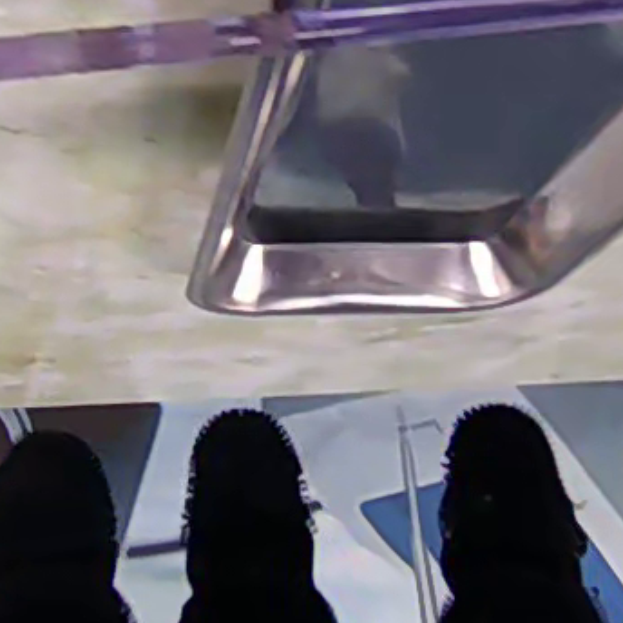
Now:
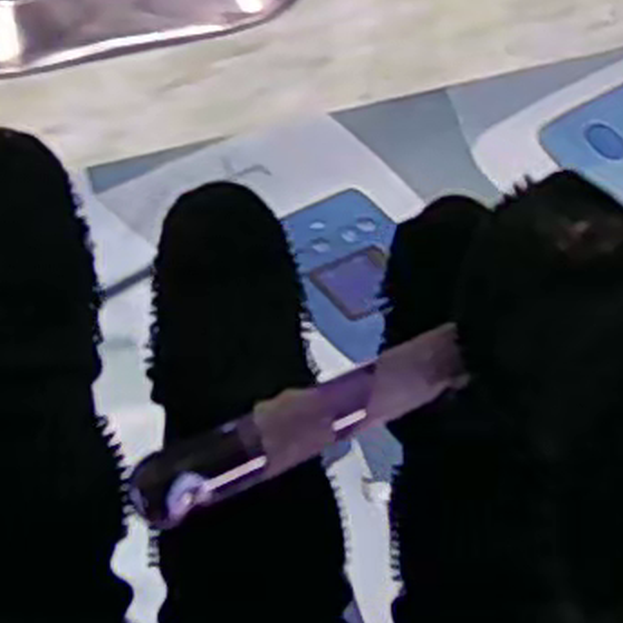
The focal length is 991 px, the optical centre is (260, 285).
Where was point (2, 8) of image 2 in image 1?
[254, 252]
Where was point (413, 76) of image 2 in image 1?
[610, 366]
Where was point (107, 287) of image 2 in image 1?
hidden
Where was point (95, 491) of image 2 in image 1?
on the gripper
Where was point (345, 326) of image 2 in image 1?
hidden
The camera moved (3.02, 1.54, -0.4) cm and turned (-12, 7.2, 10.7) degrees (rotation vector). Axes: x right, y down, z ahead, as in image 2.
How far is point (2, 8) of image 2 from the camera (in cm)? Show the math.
In image 1: (254, 252)
Lens distortion: small
With the camera's turn undone = (254, 252) rotated by (12, -7.2, -10.7) degrees = (101, 53)
Shift in x = 101 − 2 = 99 px
Pixels from centre = 101 − 260 = -159 px
Depth = (focal length × move right − pixels from centre × move ahead) / shift = (991 × 3.02 − (-159) × (-0.4)) / 99 = (2992.82 − 63.6) / 99 = 2929.22 / 99 = 29.6 cm
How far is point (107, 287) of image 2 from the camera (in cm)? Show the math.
In image 1: hidden, so can't triangulate
Estimated depth ≈ 54.9 cm
